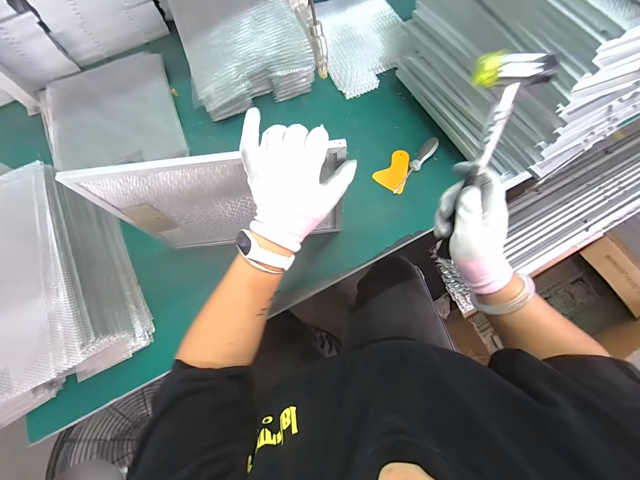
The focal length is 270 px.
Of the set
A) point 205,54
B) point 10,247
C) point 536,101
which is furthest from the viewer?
point 205,54

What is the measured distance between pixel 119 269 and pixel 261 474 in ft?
1.508

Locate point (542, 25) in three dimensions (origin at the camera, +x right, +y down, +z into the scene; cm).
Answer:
(26.7, -25.8, 33.0)

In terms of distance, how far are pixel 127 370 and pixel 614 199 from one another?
1185 millimetres

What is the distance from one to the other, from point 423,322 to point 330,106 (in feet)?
1.845

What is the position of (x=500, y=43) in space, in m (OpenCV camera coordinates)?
(0.254, -0.276, 0.386)

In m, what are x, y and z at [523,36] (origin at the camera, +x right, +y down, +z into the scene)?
(0.262, -0.262, 0.355)

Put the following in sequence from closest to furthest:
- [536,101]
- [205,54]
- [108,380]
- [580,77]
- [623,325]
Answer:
1. [580,77]
2. [536,101]
3. [108,380]
4. [205,54]
5. [623,325]

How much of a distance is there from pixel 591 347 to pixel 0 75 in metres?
1.185

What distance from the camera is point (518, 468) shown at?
18.7 cm

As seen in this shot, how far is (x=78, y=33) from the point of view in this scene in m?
0.670

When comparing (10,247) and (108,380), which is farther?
(108,380)

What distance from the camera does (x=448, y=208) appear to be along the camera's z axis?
336 millimetres

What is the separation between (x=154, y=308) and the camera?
0.597m

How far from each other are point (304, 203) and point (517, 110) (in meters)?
0.365

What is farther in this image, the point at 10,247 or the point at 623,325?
the point at 623,325

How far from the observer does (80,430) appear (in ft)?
2.453

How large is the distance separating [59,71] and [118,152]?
335 mm

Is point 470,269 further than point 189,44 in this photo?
No

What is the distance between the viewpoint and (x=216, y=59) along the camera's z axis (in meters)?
0.584

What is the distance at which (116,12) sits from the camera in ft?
2.196

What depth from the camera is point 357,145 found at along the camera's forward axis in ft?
2.076

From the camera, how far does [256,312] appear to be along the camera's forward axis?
35.2 cm
